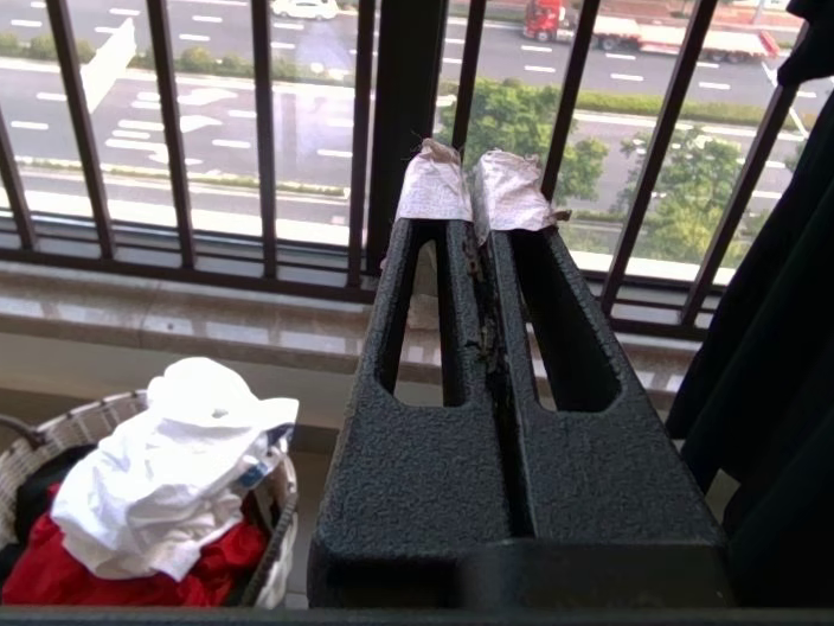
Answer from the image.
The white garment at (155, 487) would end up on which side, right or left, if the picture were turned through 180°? right
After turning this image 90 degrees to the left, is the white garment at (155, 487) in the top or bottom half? bottom
